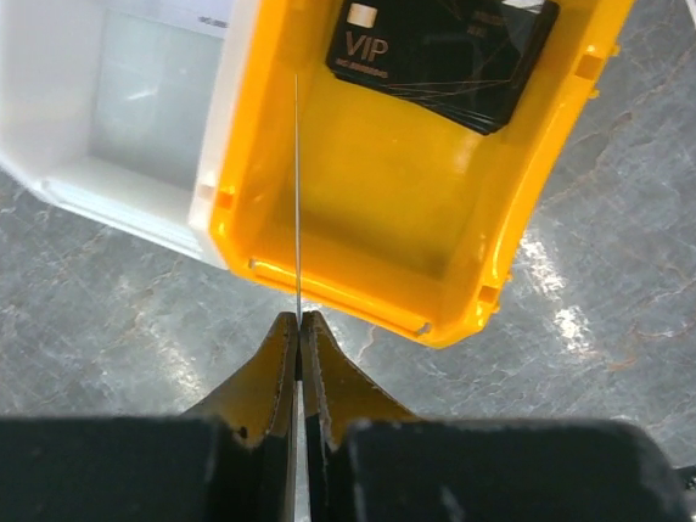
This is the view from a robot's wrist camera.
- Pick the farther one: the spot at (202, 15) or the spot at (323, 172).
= spot at (323, 172)
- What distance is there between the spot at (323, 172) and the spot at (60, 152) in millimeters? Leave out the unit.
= 144
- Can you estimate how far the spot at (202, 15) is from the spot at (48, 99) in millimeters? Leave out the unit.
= 89
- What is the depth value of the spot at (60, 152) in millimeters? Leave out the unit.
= 274
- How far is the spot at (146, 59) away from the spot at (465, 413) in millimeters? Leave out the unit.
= 275
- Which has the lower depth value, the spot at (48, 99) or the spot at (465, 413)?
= spot at (48, 99)
